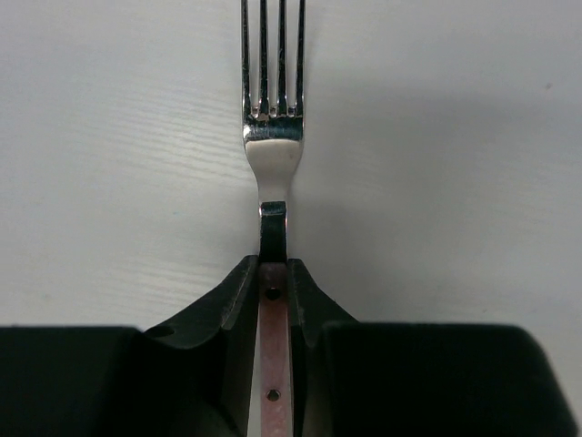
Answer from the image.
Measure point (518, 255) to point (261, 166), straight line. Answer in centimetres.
10.9 centimetres
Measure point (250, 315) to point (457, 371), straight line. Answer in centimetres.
8.8 centimetres
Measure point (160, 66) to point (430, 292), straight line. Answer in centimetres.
13.9 centimetres
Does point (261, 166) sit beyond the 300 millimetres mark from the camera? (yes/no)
no
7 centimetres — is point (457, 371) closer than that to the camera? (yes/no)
yes
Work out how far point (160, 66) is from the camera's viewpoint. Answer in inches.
5.3 inches
